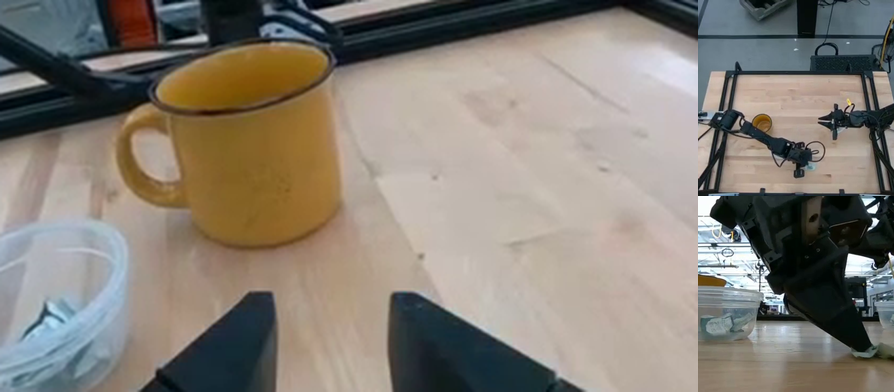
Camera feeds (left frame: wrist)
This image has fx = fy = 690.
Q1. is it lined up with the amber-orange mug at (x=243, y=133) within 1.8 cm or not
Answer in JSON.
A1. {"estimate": false}

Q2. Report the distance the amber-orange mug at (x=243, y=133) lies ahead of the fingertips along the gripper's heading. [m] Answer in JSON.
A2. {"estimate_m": 0.260}

